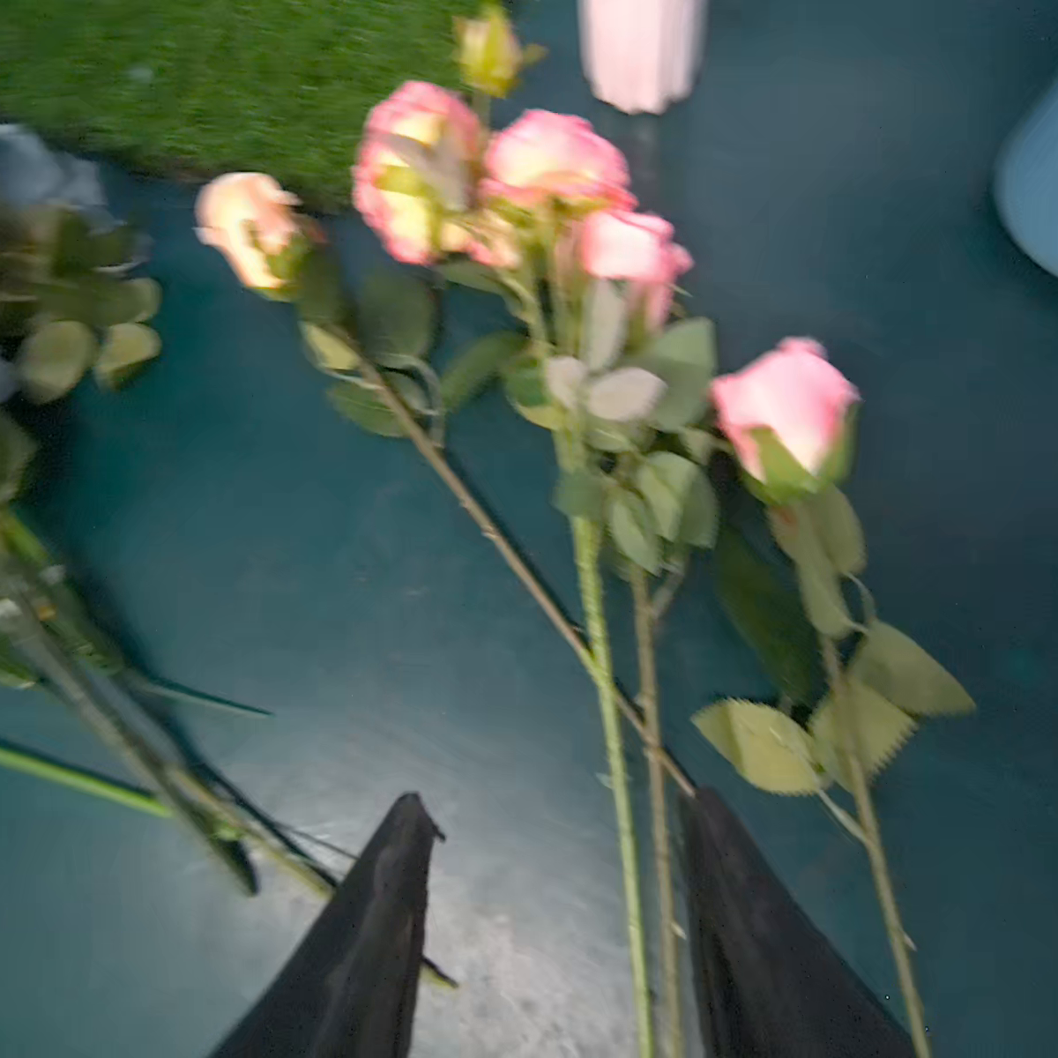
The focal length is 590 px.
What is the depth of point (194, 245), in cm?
35.8
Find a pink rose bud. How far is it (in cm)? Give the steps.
Pixel: (793, 394)
Endpoints: (760, 358), (823, 468)
Size in the image = sqrt((823 - 760)^2 + (468 - 358)^2) = 127 px
Actual size ≈ 4.8 cm
Depth = focal length * actual size / size in the image = 590 * 4.8 / 127 = 22.3 cm
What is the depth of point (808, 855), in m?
0.230
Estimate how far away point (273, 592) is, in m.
0.289
